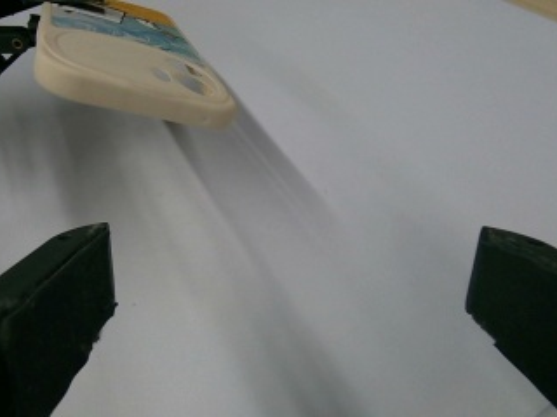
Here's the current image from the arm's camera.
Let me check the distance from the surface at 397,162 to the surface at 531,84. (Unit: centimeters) Taking depth into account, the surface at 397,162 and the surface at 531,84 are 11.9 cm apart.
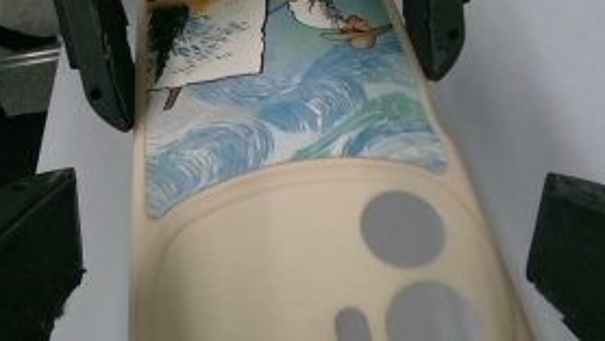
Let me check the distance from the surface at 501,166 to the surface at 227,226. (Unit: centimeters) Taking depth into account, the surface at 501,166 and the surface at 227,226 are 16.3 cm apart.
